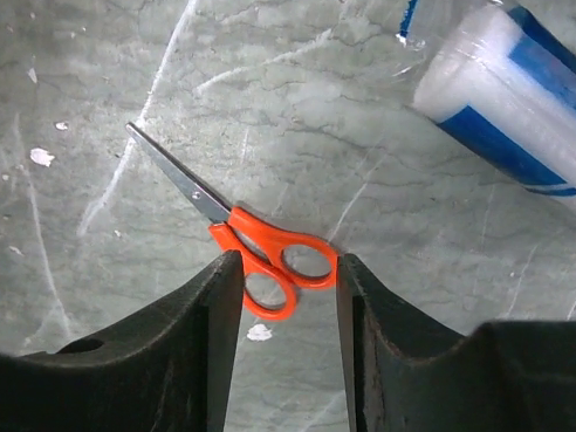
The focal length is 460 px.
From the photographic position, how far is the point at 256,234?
168 mm

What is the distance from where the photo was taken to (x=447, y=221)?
6.21 inches

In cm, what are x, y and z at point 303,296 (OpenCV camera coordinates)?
(0.6, 3.2, 18.1)

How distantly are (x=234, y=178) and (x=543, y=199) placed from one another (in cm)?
10.4

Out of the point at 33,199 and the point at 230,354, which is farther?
the point at 33,199

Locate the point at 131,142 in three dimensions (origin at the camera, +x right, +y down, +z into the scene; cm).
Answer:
(-5.3, -2.5, 15.8)

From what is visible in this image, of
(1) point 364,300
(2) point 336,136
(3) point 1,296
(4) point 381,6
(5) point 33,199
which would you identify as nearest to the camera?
(1) point 364,300

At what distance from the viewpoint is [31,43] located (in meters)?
0.146

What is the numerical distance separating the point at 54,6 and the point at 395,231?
131 millimetres

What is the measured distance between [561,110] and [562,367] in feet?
0.318

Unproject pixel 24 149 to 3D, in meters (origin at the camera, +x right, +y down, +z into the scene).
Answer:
(-0.093, -0.024, 0.165)

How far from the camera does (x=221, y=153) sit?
15.6 cm

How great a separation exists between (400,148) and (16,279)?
6.46 inches

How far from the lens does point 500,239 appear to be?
15.8 cm

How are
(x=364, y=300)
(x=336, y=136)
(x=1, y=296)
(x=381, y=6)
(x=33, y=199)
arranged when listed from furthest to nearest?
1. (x=1, y=296)
2. (x=33, y=199)
3. (x=336, y=136)
4. (x=381, y=6)
5. (x=364, y=300)

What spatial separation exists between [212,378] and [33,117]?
0.112 m

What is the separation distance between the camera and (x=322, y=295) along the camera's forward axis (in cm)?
18.0

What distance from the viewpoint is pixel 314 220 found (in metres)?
0.164

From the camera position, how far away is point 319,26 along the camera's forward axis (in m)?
0.132

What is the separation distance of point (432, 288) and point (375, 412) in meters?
0.112

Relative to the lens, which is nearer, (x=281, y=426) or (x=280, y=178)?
(x=280, y=178)

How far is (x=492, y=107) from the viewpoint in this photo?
109 millimetres
